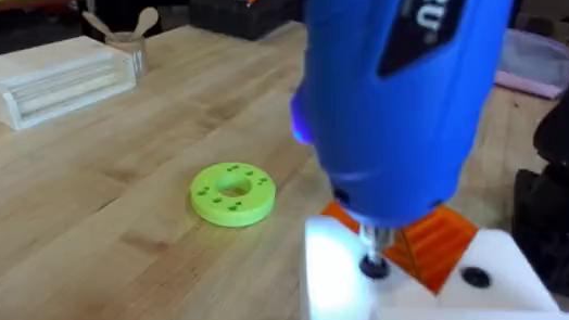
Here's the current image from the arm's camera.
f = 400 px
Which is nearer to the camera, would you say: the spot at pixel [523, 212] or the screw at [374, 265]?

That would be the screw at [374, 265].

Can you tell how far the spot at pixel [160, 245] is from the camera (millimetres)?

It's about 371 mm away.

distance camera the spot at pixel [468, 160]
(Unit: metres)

Looks like 0.555 m.

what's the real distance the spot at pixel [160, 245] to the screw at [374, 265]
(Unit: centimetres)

Looks like 29.6 cm.

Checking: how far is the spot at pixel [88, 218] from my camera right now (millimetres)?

Around 390 mm.

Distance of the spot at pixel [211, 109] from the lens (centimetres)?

60.1 cm.

